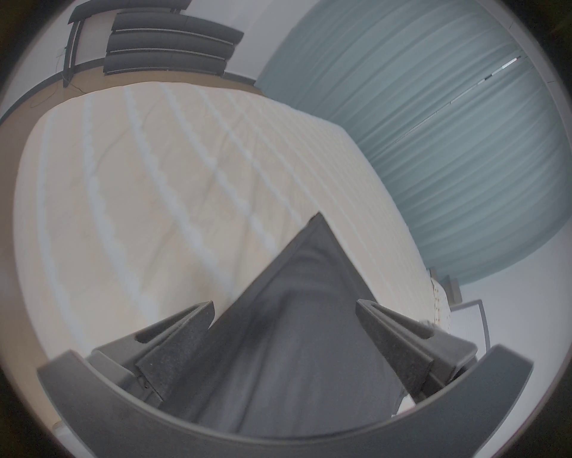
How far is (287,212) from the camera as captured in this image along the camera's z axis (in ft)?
0.81

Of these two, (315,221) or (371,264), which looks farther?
(371,264)

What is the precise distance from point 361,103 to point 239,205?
60.92 inches

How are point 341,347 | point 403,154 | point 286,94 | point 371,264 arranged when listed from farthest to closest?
point 286,94, point 403,154, point 371,264, point 341,347

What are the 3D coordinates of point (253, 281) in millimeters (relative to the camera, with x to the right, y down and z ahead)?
(-36, 58, 165)

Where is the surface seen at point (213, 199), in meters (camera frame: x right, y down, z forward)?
(-0.089, -0.036, 0.178)

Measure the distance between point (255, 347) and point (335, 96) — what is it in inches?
69.44

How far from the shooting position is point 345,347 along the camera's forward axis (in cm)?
19.8

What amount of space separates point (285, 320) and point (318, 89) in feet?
5.98

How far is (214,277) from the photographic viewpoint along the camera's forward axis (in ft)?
0.48

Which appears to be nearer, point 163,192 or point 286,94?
point 163,192

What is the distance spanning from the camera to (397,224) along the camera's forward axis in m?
0.75

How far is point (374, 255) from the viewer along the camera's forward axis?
386 millimetres

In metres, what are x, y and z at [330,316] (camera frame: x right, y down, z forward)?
(0.067, 0.129, 0.207)

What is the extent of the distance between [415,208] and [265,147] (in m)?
1.50

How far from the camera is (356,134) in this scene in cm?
119.8

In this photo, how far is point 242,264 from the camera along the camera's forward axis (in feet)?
0.55

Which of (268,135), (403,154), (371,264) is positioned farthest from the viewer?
(403,154)

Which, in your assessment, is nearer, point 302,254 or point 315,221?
point 302,254

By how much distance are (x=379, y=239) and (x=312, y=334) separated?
40.4cm

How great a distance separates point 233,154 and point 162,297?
0.22m

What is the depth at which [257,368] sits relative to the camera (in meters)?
0.12

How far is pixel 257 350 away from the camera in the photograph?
13.3 cm
